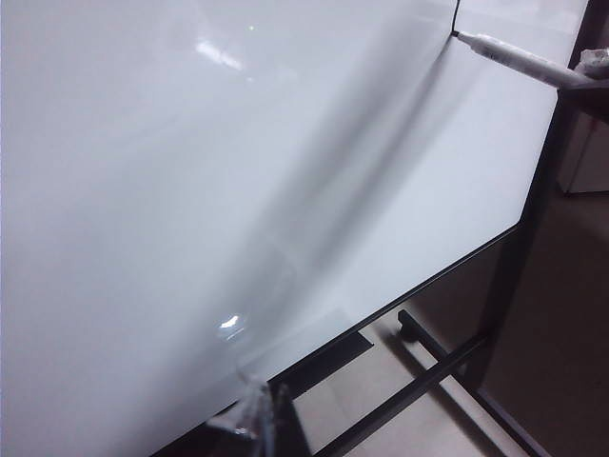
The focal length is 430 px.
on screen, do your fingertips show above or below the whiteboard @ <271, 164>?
below
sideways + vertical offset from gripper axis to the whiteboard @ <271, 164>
left 1.0 inches; down 1.7 inches
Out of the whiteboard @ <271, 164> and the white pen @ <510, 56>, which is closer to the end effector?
whiteboard
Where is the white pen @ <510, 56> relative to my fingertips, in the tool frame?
right 6.3 inches; up 1.3 inches; forward 11.7 inches
